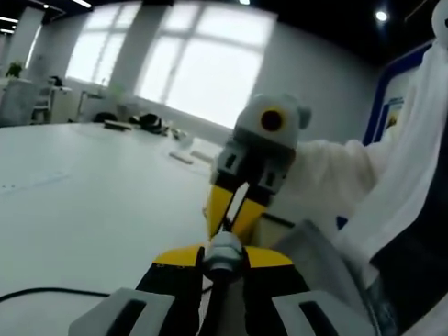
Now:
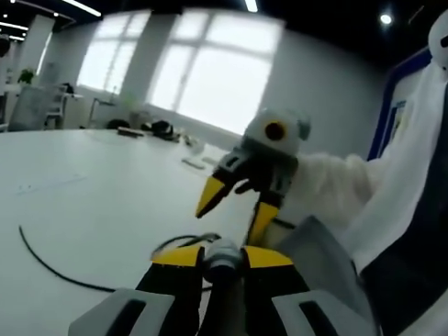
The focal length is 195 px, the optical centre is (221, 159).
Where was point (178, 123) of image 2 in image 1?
[166, 116]
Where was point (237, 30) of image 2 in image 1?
[228, 23]
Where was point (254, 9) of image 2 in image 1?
[246, 2]
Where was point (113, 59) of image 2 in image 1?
[102, 51]
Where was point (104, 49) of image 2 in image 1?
[93, 40]
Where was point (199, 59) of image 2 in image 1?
[189, 51]
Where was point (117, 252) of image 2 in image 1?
[104, 253]
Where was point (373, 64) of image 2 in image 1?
[365, 60]
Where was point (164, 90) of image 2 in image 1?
[153, 82]
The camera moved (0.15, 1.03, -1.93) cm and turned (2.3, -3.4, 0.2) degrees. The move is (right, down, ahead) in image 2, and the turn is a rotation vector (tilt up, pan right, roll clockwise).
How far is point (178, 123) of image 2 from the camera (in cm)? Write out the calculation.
Same point in image 1: (166, 116)
Lens distortion: small
With the camera's turn undone = (166, 116) rotated by (-2.3, 3.4, -0.2) degrees = (179, 125)
Disparity in y = 125 - 123 = 2 px, too small to triangulate
Depth by eye: about 267.9 cm
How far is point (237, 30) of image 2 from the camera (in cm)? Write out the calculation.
Same point in image 1: (228, 23)
Lens distortion: too large to triangulate
Depth by eye: about 228.1 cm
